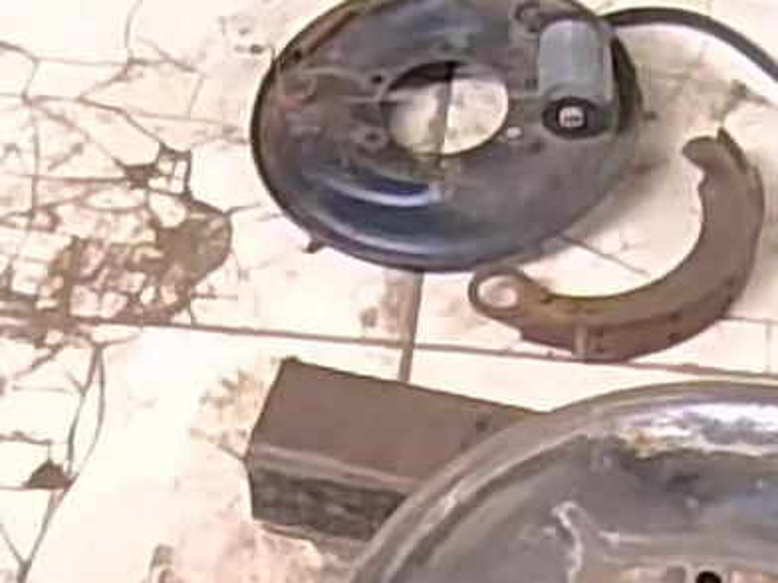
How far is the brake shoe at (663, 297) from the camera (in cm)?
100.4
